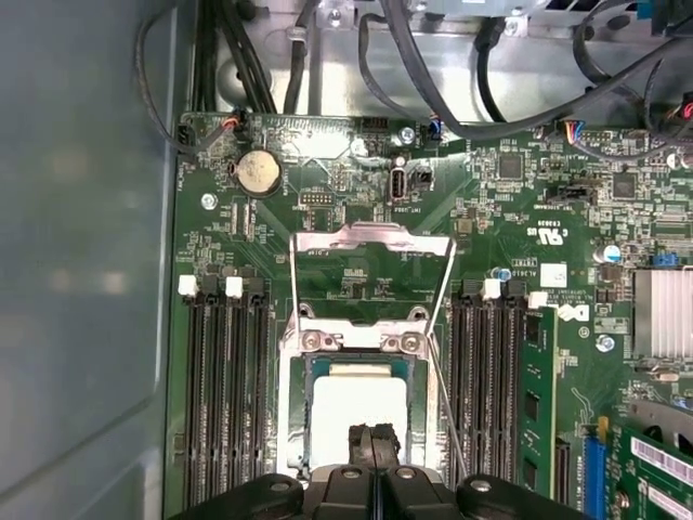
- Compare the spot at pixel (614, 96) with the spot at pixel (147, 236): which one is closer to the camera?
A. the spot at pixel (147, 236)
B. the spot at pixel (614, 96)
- A
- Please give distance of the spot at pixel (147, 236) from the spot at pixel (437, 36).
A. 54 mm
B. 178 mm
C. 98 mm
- B
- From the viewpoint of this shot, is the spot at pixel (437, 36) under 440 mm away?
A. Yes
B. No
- A
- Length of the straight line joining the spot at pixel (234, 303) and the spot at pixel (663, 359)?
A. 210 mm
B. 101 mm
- A
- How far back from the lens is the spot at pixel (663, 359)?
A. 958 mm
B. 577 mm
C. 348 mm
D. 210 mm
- D
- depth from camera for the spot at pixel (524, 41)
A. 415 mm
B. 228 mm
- B
